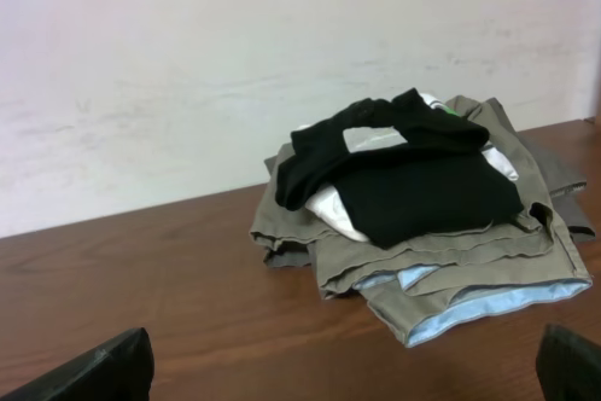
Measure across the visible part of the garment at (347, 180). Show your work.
Real span ≈ 19.9 cm
Opposite edges: (275, 196), (480, 151)
Span in the image = √((480 - 275)² + (196 - 151)²) = 210 px
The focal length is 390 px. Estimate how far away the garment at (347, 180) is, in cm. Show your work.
Depth = focal length × real span / span in the image = 390 × 19.9 / 210 = 37.0 cm
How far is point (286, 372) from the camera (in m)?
0.30
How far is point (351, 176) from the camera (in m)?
0.35
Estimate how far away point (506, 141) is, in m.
0.42
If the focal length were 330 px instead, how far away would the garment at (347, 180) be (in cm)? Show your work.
Depth = focal length × real span / span in the image = 330 × 19.9 / 210 = 31.3 cm
